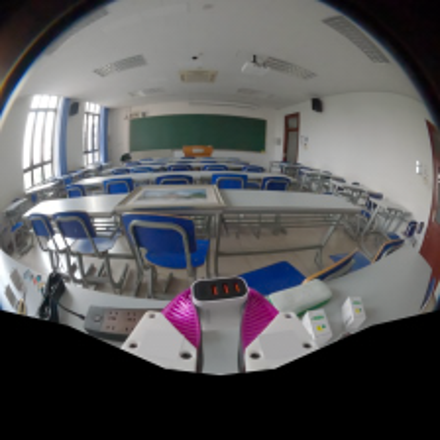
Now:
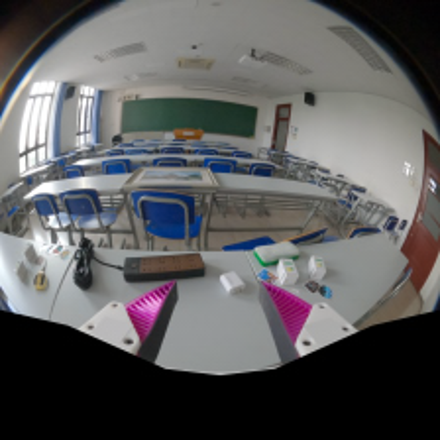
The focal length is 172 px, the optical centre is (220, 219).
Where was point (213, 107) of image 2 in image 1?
[221, 122]
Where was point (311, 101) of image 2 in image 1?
[319, 107]
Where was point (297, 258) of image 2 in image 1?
[328, 302]
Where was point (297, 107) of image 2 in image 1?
[305, 115]
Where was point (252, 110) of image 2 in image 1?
[261, 123]
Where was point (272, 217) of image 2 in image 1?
[288, 234]
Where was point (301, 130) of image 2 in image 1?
[311, 140]
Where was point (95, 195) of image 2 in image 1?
[87, 218]
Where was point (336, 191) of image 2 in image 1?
[353, 200]
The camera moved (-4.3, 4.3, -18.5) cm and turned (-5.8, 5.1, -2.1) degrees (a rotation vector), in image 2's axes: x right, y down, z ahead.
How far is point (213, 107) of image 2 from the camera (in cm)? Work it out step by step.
In image 1: (221, 122)
Lens distortion: too large to triangulate
Depth by eye ≈ 573.1 cm
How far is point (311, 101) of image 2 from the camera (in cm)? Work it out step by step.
In image 1: (319, 107)
Lens distortion: too large to triangulate
Depth by eye ≈ 359.8 cm
